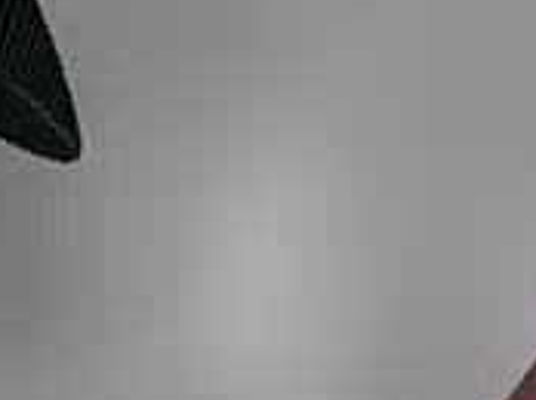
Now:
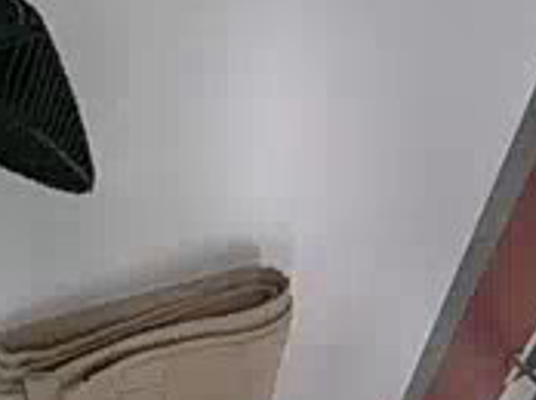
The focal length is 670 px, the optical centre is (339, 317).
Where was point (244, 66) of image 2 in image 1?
[292, 369]
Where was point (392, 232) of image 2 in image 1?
out of view
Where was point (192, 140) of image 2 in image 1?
out of view
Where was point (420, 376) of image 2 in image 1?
out of view
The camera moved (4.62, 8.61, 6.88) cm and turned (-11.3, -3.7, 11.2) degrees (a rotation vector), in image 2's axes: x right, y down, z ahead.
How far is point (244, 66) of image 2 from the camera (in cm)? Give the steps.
Match in image 1: (292, 369)
Lens distortion: small
With the camera's turn undone = (292, 369) rotated by (11.3, 3.7, -11.2) degrees = (333, 241)
Shift in y = 241 - 66 = 175 px
Pixels from centre = 241 - 317 = -76 px
Depth = (focal length · move down - pixels from centre · move ahead) / shift = (670 · 8.61 - (-76) · 6.88) / 175 = (5768.7 - (-522.88)) / 175 = 6291.58 / 175 = 36.0 cm
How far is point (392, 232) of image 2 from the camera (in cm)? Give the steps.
Match in image 1: out of view, so can't triangulate
Estimated depth ≈ 55.2 cm
